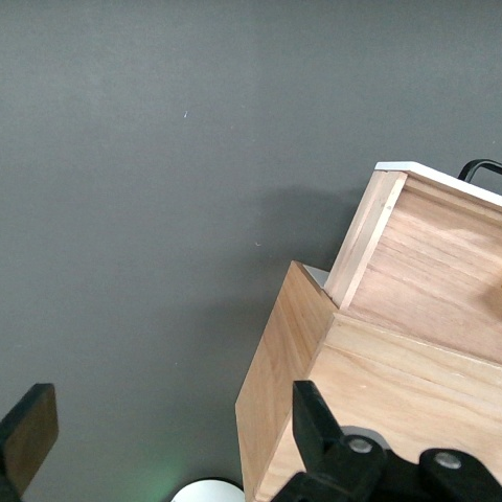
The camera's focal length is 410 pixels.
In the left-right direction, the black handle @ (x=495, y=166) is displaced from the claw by 30.6 cm right.
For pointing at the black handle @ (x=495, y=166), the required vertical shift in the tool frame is up.
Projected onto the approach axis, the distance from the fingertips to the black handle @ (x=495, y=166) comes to 25.5 cm.
